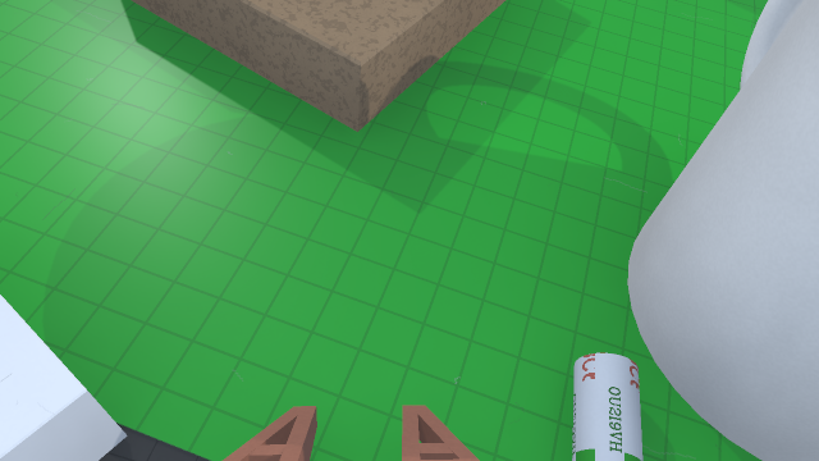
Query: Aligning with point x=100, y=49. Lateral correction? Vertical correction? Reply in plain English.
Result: Adjust 0.091 m left and 0.081 m up.
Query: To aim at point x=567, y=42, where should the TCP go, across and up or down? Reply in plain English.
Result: 0.072 m right and 0.086 m up to line up with point x=567, y=42.
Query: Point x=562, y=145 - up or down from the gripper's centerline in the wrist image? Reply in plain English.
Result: Direction: up.
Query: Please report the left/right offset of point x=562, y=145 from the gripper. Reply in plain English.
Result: 0.061 m right.
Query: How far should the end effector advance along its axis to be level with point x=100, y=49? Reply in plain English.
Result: Close to 0.091 m.
